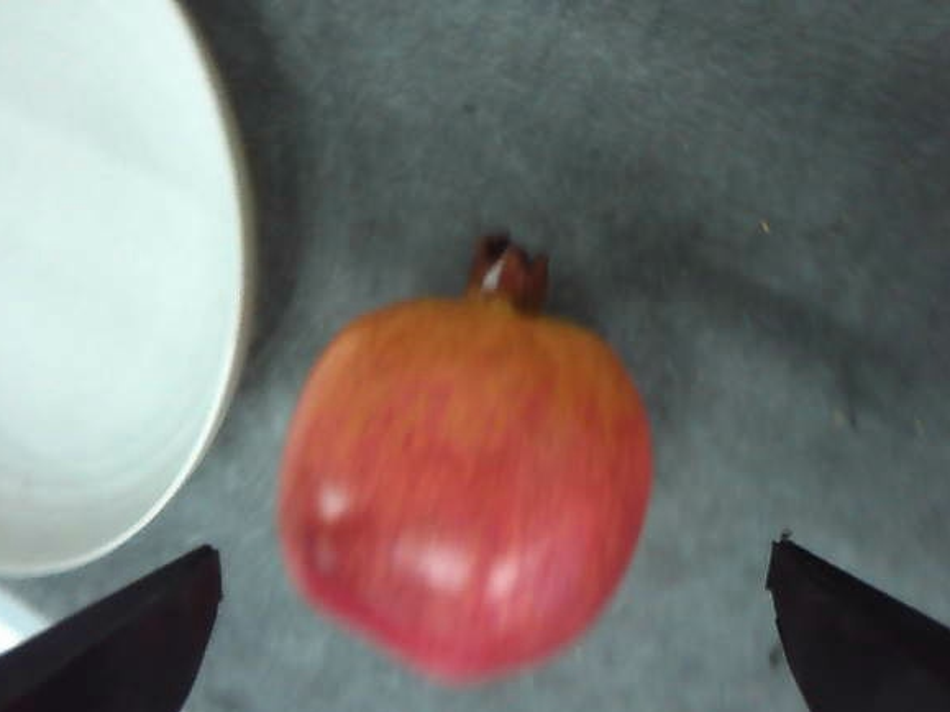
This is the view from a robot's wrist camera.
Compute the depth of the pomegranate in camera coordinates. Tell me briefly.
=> About 12.5 cm.
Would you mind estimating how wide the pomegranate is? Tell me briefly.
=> Best guess: 7.5 cm.
